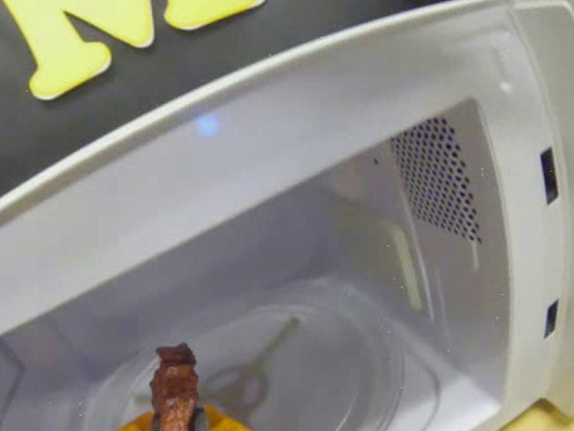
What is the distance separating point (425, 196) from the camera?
183 mm

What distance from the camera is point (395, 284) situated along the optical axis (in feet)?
0.86

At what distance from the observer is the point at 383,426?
201mm

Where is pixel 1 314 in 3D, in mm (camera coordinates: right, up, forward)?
(-73, -29, 81)

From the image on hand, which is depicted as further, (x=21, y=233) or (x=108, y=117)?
(x=108, y=117)

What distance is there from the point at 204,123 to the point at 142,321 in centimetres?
32.7

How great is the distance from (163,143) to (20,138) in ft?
1.58

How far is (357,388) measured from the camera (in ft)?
0.77

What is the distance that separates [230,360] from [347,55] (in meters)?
0.27

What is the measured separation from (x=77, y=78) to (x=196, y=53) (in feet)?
0.54

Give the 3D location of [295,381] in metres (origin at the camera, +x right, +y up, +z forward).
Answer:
(0.012, -0.128, 0.258)

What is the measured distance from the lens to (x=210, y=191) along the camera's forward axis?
9.3cm

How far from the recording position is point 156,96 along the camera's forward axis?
49.2cm

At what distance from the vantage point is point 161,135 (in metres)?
0.09

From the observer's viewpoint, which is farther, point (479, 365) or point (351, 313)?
point (351, 313)

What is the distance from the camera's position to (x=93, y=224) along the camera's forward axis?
0.282 feet

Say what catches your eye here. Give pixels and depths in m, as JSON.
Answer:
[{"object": "food", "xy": [177, 397], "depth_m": 0.124}]

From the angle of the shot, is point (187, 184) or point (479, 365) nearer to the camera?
point (187, 184)
